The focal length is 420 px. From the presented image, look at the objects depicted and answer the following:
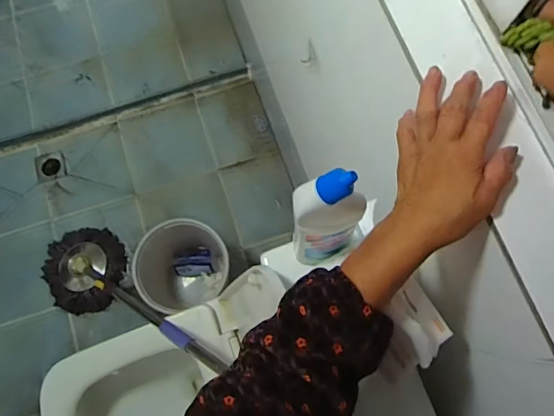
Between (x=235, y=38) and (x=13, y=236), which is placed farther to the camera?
(x=235, y=38)

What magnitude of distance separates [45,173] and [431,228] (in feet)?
4.810

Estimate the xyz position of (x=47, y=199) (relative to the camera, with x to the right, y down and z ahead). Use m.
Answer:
(-0.810, -0.028, 1.451)

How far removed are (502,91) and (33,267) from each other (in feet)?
4.670

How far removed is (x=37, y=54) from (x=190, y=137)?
0.710 metres

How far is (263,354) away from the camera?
36.5cm

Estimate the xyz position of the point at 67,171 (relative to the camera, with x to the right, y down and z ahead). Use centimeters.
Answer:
(-74.9, -13.1, 148.0)

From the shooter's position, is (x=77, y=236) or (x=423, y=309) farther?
(x=77, y=236)

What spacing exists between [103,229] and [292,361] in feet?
4.097

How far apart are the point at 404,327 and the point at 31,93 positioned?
1.643 meters

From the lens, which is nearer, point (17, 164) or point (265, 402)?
point (265, 402)

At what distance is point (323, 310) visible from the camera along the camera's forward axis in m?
0.358

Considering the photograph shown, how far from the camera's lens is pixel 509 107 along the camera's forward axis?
409 millimetres

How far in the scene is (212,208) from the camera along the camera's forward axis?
148.8cm

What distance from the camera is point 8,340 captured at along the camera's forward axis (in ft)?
4.051

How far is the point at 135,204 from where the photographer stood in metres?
1.477

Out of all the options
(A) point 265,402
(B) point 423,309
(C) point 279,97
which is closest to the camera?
(A) point 265,402

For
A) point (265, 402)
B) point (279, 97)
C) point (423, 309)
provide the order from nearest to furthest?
1. point (265, 402)
2. point (423, 309)
3. point (279, 97)

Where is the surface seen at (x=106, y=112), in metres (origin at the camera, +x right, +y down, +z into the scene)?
(-0.643, -0.359, 1.566)

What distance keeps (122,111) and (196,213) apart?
0.489m

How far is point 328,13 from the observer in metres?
1.118

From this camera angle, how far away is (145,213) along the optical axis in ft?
4.765

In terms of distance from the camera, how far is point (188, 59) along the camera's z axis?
1.616m
